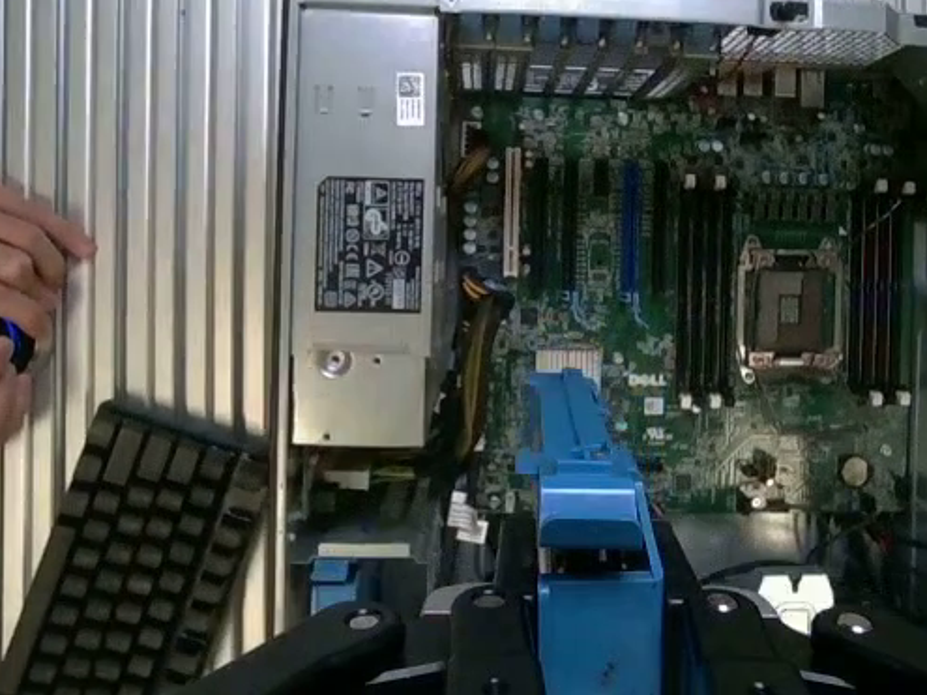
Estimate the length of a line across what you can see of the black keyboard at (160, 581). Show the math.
Physical size ≈ 12.0 cm
Endpoints: (50, 539), (226, 607)
Size in the image = sqrt((226 - 50)^2 + (607 - 539)^2) = 189 px
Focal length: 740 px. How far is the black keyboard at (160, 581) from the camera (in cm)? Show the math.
Depth = focal length * physical size / size in the image = 740 * 12.0 / 189 = 47.0 cm
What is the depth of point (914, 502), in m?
0.518
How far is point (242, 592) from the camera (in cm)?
50.3
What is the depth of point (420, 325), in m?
0.352
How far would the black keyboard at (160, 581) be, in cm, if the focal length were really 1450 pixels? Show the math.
Depth = focal length * physical size / size in the image = 1450 * 12.0 / 189 = 92.1 cm
